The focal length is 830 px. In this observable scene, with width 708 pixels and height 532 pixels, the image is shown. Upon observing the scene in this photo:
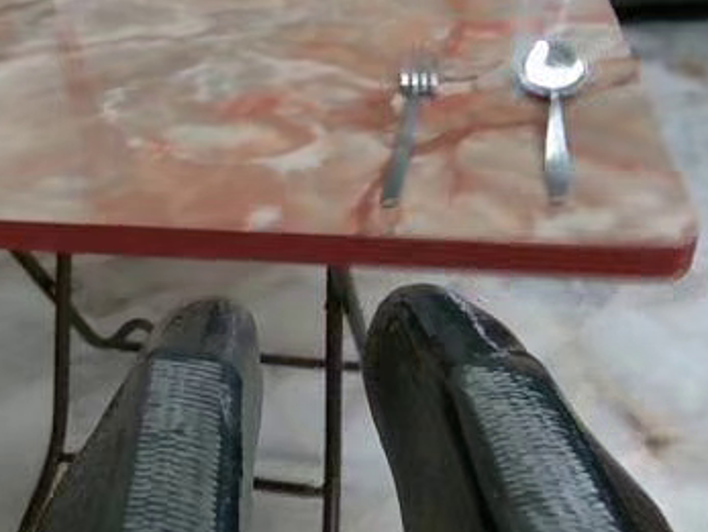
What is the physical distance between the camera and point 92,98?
1.849 ft

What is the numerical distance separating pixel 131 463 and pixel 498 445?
29 millimetres

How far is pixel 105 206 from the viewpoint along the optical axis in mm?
425

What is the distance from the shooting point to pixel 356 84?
55.0 centimetres

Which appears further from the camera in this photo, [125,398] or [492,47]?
[492,47]

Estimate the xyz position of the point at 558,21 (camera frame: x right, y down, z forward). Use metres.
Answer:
(0.150, -0.182, 0.638)

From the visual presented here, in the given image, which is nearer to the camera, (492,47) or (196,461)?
(196,461)

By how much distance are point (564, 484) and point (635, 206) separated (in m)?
0.36

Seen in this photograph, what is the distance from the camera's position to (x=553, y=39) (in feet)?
1.97

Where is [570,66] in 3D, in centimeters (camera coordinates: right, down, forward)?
(13.0, -12.2, 52.2)

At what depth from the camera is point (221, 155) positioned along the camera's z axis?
0.47m

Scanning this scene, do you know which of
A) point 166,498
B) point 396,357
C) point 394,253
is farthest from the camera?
point 394,253

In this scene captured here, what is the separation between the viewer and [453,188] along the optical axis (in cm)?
42.4

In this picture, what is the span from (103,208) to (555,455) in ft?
1.27

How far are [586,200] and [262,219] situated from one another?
0.508ft

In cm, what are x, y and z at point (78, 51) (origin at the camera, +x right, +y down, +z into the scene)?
(-22.6, -17.6, 65.7)

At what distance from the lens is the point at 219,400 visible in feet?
0.23

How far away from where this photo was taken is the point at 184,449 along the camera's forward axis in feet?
0.20

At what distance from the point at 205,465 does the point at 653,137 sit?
1.460 ft

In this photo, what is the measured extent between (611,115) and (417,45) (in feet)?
0.57

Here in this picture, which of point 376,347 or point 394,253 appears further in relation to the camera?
point 394,253

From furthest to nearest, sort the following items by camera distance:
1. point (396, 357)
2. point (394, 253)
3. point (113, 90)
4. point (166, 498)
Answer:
point (113, 90), point (394, 253), point (396, 357), point (166, 498)

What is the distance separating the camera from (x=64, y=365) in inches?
41.41
